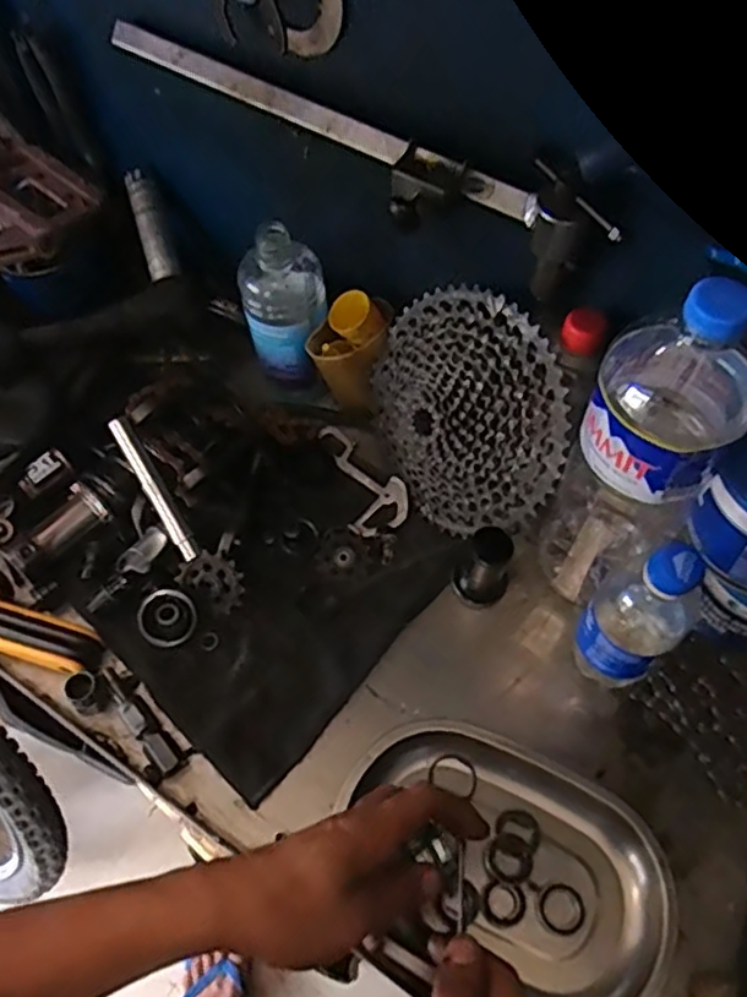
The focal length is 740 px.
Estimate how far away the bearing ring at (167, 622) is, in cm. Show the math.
Edge pixels: (136, 618), (198, 618)
True span ≈ 4.9 cm
Span in the image = 198 − 136 = 62 px
Distance = focal length × true span / span in the image = 740 × 4.9 / 62 = 58.5 cm
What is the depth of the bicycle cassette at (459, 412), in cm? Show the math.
Edge pixels: (464, 286), (464, 539)
True span ≈ 19.8 cm
Span in the image = 539 − 286 = 253 px
Distance = focal length × true span / span in the image = 740 × 19.8 / 253 = 57.9 cm
